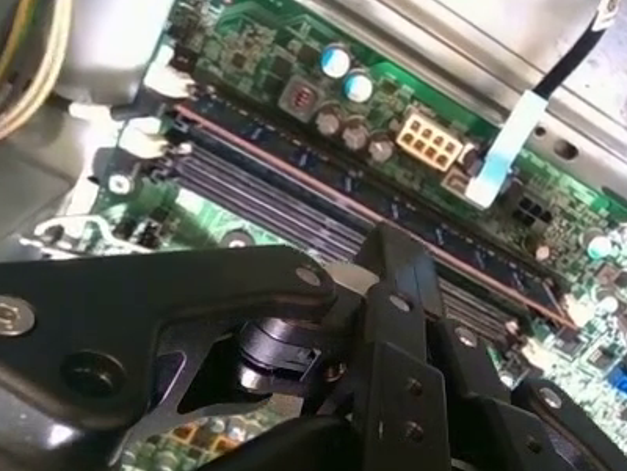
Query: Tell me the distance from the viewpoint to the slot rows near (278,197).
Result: It's about 8.1 inches away.
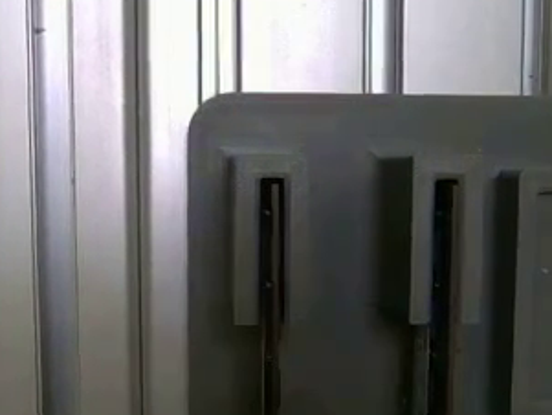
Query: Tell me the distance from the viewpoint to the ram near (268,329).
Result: It's about 6.3 inches away.
